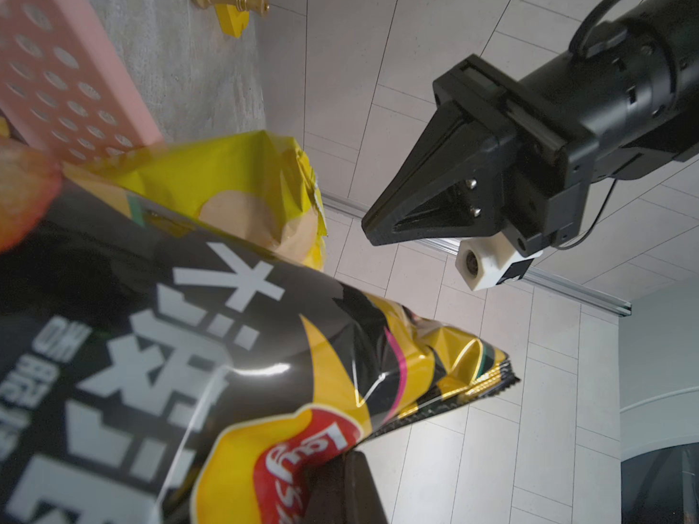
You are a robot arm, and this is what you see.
Prompt: What distance separates the point at [575, 49] from the camera?
Options: 0.274 meters | 0.103 meters | 0.168 meters
Response: 0.168 meters

Prompt: How much farther than the point at [166, 72] is the point at [656, 359] from the camera?
Options: 0.456 meters | 0.216 meters | 0.102 meters | 0.966 meters
Response: 0.456 meters

Prompt: Estimate the camera's range to the point at [347, 408].
Options: 0.040 meters | 0.070 meters
Response: 0.070 meters

Prompt: Which one is more in the foreground, the point at [688, 206] or the point at [231, 203]?
Options: the point at [231, 203] | the point at [688, 206]
Response: the point at [231, 203]

Prompt: Judge whether the point at [329, 88] lies more than 1.1 meters away from the camera.
Options: Yes | No
Response: No

